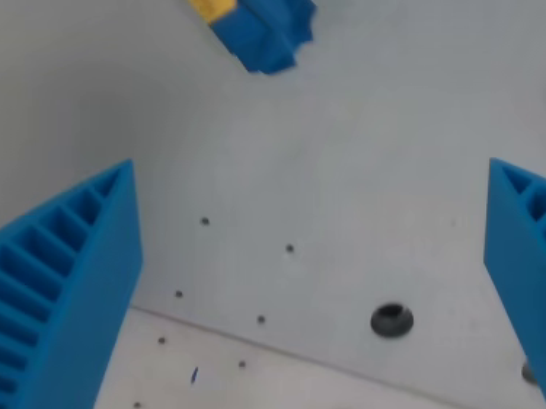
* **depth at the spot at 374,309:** 37.1 centimeters
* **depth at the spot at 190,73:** 32.5 centimeters
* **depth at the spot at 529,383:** 38.6 centimeters
